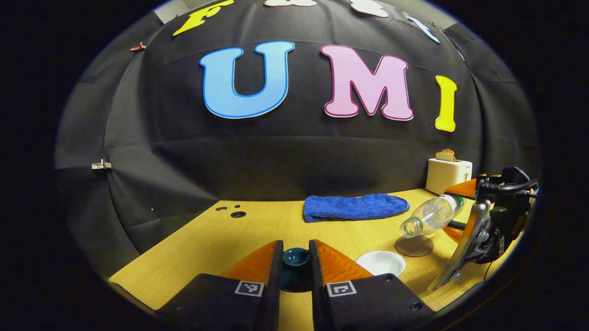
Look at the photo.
Quick one: depth of the blue towel at column 356, row 206?
51.6 cm.
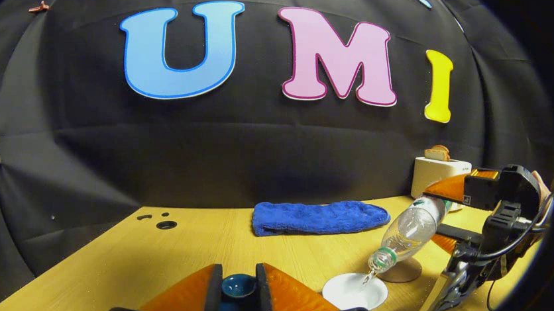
Quick one: depth of the dark blue lid at column 238, row 288?
10.8 cm.
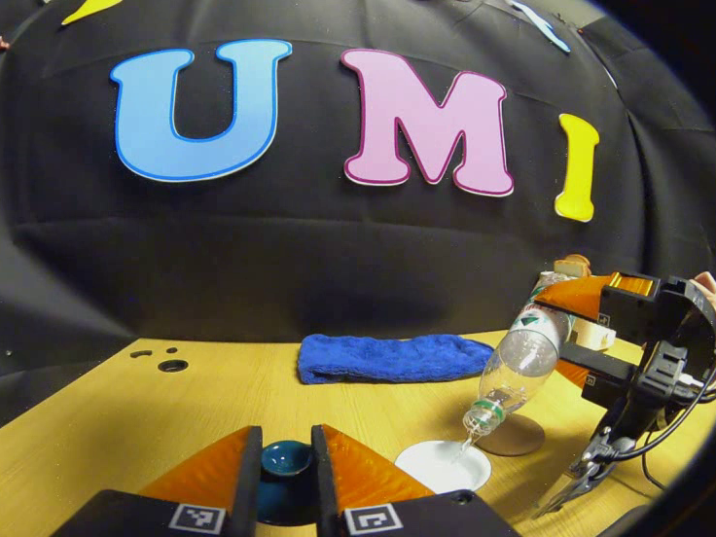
Quick one: depth of the folded blue towel at column 388, row 358?
53.7 cm.
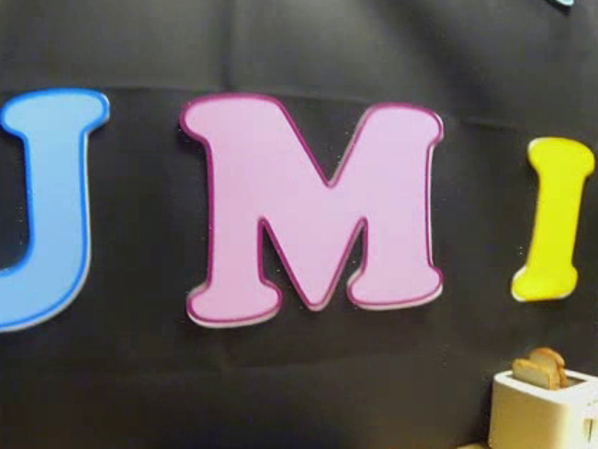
Quick one: depth of pixel column 279, row 222?
56.5 cm.
